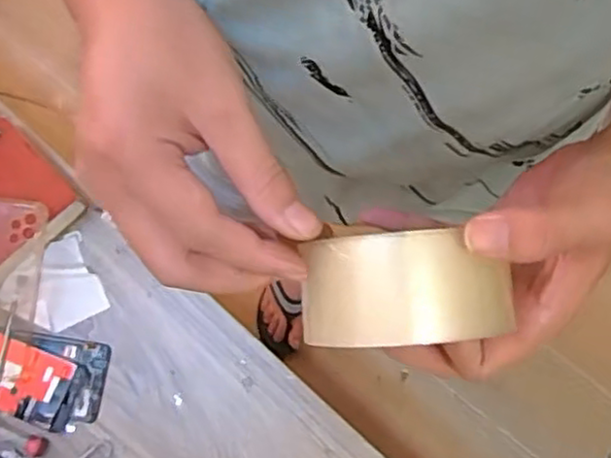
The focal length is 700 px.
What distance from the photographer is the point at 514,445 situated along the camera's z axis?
1326 millimetres

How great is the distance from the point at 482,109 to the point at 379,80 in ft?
0.167

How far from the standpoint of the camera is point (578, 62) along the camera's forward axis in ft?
0.959

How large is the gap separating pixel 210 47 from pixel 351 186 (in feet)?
0.737

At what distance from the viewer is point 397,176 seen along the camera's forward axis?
413mm

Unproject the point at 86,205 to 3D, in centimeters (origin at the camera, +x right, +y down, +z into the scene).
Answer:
(-20.8, -2.2, 67.6)

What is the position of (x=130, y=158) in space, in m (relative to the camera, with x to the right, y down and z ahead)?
(-0.070, -0.028, 0.285)

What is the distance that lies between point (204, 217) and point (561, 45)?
0.161 meters

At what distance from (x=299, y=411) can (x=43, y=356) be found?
0.240 m

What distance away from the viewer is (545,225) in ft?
0.953

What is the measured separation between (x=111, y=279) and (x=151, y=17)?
15.96 inches

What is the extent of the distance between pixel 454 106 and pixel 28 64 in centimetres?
136.5

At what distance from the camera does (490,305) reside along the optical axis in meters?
0.311

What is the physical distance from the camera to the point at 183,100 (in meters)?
0.293

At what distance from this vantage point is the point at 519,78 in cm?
30.6

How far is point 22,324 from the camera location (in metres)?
0.643

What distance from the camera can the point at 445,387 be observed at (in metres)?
1.343

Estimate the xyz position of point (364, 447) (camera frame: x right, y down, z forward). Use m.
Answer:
(0.055, 0.200, 0.631)
